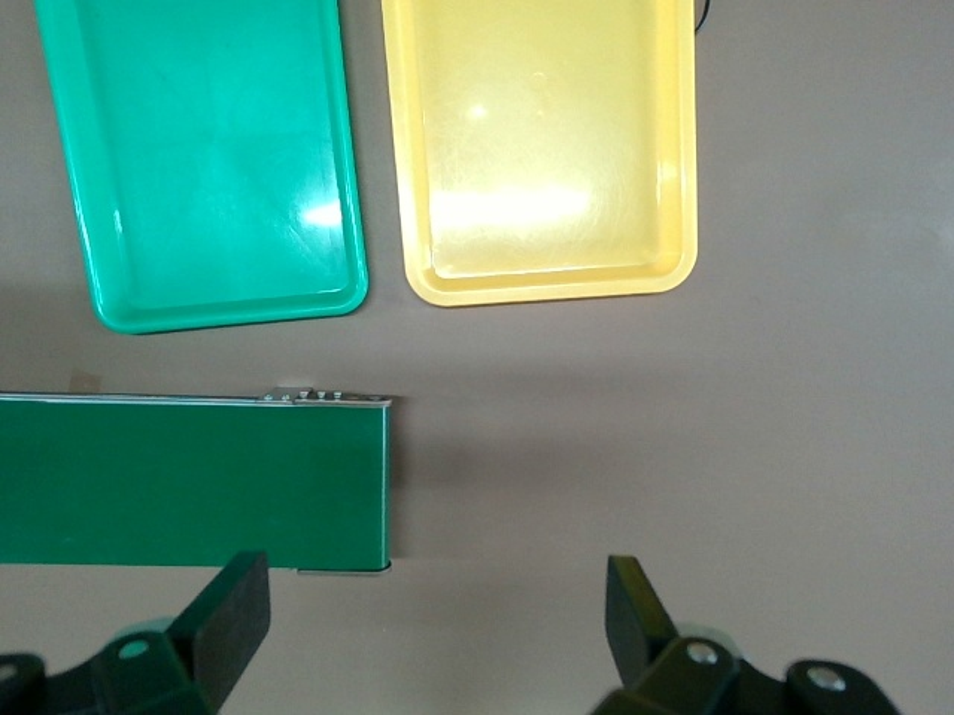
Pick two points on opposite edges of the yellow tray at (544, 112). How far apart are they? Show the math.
Actual size ≈ 26.4 cm
Edges: (396, 153), (694, 148)
Size in pixels = √((694 - 396)² + (153 - 148)²) = 298 px
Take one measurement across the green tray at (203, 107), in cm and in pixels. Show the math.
Actual size ≈ 25.1 cm
Edges: (68, 171), (351, 139)
Size in pixels = √((351 - 68)² + (171 - 139)²) = 285 px
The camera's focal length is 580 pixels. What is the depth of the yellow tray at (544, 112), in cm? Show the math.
Depth = focal length · actual size / size in pixels = 580 · 26.4 / 298 = 51.4 cm
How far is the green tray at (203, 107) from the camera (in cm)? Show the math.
Depth = focal length · actual size / size in pixels = 580 · 25.1 / 285 = 51.1 cm
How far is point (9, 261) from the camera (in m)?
0.54
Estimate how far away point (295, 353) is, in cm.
55.2
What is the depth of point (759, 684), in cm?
10.3
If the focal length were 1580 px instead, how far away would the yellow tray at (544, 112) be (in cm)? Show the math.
Depth = focal length · actual size / size in pixels = 1580 · 26.4 / 298 = 140.0 cm
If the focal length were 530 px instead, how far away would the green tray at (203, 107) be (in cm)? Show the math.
Depth = focal length · actual size / size in pixels = 530 · 25.1 / 285 = 46.7 cm
